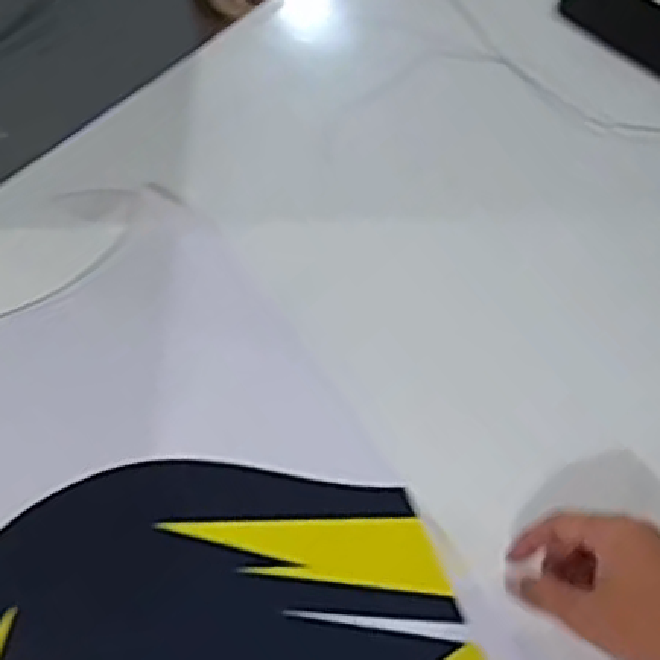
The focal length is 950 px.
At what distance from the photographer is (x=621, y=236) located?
0.804 meters

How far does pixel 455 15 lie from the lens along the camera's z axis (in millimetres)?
921

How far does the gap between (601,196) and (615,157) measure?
0.171ft

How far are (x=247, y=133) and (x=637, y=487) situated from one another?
1.592 ft

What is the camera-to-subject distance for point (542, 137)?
874 millimetres

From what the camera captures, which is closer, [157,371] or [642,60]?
[157,371]

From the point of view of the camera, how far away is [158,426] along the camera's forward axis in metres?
0.772

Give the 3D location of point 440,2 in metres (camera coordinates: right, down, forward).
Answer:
(0.110, -0.327, 0.922)

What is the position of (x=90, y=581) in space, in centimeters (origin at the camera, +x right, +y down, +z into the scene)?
(-16.4, 17.1, 66.8)

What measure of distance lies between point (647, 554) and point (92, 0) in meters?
0.635

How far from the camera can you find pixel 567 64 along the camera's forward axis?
0.906m

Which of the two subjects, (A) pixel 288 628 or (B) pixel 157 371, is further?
(B) pixel 157 371

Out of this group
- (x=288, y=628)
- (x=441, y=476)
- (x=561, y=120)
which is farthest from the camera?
(x=561, y=120)

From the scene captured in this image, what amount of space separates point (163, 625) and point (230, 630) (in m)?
0.045

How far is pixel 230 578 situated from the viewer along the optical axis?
677 mm

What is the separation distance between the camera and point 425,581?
0.664 metres

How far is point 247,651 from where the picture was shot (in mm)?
661

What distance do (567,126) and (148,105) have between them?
407 mm

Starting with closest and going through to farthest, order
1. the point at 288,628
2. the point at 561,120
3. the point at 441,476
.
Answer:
the point at 288,628
the point at 441,476
the point at 561,120

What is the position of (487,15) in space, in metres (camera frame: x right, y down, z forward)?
(0.158, -0.314, 0.925)

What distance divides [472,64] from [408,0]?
0.303 feet

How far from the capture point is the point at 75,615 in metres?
0.657

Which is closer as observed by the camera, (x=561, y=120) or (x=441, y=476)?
(x=441, y=476)
